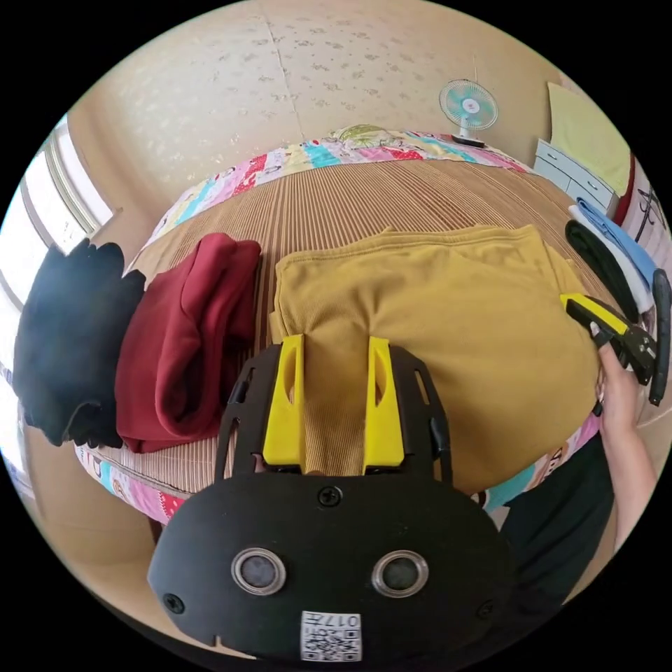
Prompt: How far back from the lens is the spot at 166,381 (centimetres)?
Response: About 12.0cm from the camera.

Prompt: Which one is less deep in the scene, the spot at 465,188 or the spot at 173,426?
Response: The spot at 173,426 is closer.

Prompt: How much distance lies between the spot at 307,185 and the spot at 203,185, point to point (centimetres)?
Response: They're about 101.0cm apart.

Prompt: Okay, the spot at 206,219 versus the spot at 170,375: which one's closer to the camera?
Response: The closer one is the spot at 170,375.

Prompt: i need the depth for the spot at 203,185
Use centimetres.
Response: 83.4cm or so.

Prompt: the depth at the spot at 307,185 (centimetres)?
Response: Roughly 45.2cm.

Prompt: Estimate the distance that separates the spot at 465,188 and the spot at 206,219. Use centimetres.
Response: roughly 78.1cm

